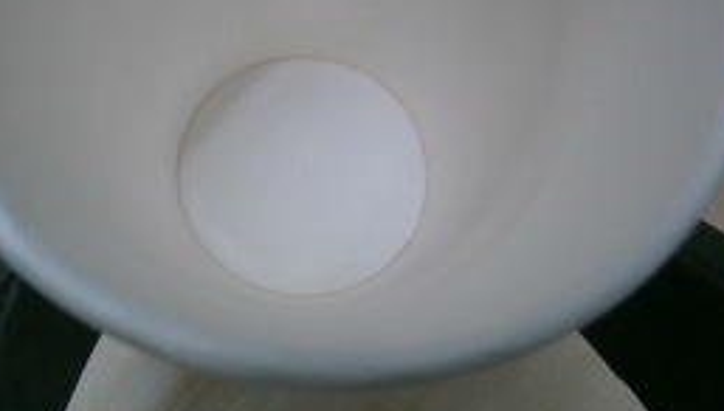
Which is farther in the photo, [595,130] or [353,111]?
[353,111]

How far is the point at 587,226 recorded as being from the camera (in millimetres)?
62

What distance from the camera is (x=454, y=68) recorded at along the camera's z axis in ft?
0.349

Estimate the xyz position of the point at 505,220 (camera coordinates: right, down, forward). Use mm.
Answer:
(18, 2, 81)

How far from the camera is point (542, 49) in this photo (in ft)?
0.313

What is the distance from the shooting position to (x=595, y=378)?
152 mm

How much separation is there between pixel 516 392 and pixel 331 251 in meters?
0.053

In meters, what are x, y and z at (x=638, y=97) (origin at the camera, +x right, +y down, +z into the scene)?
(0.031, -0.012, 0.073)

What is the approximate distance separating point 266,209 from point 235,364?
0.092 m

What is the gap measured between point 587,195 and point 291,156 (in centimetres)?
8.9

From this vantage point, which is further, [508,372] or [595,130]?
[508,372]

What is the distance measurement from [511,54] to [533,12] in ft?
0.035

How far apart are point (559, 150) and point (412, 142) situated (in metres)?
0.074

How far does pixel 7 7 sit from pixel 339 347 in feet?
0.187

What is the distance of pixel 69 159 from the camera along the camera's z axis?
69mm

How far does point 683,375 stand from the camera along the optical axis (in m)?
0.079

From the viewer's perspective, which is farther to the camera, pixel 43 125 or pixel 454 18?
pixel 454 18

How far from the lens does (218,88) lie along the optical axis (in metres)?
0.138

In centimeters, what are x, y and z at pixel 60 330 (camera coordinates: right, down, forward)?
(-4.0, 1.7, 7.8)

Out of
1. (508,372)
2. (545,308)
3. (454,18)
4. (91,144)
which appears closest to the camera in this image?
(545,308)

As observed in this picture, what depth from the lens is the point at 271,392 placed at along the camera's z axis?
0.453 ft

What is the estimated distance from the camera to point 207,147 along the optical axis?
0.137 metres

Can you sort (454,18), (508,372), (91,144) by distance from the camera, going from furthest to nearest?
(508,372), (454,18), (91,144)
